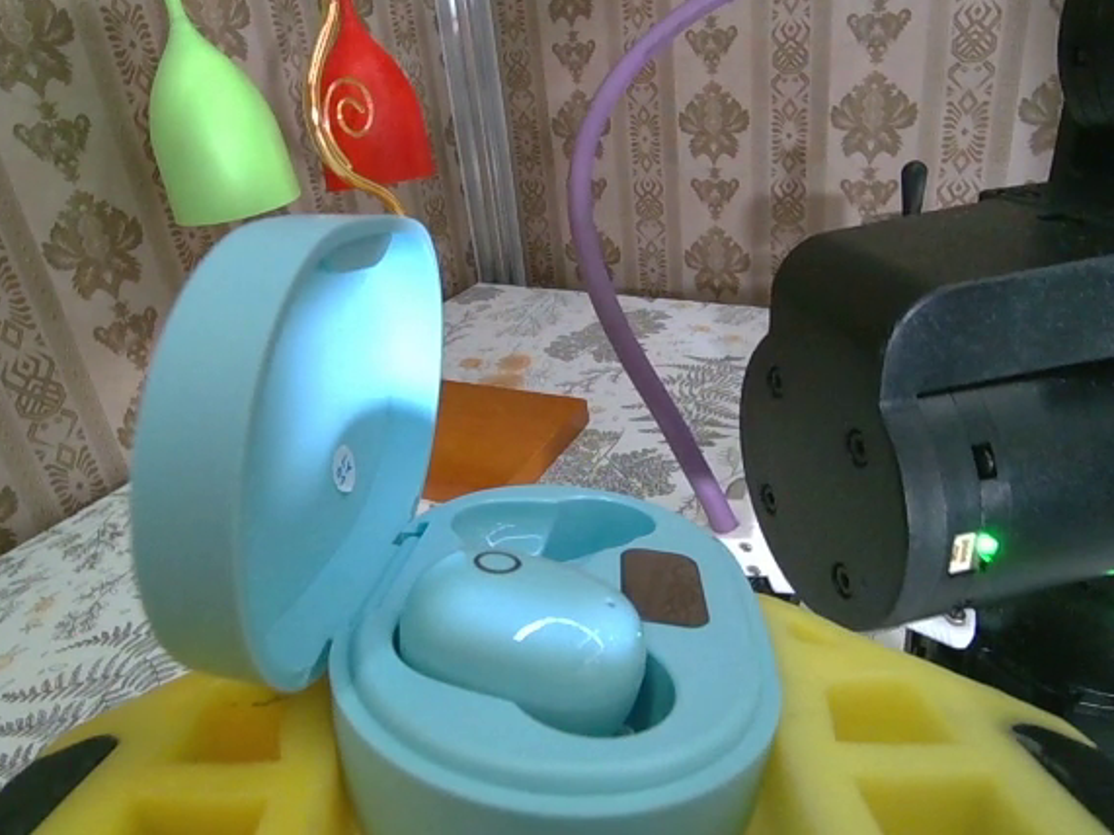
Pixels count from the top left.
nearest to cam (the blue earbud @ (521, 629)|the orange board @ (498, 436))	the blue earbud
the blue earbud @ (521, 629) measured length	2.2 cm
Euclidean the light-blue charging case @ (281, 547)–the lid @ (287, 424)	1.3 cm
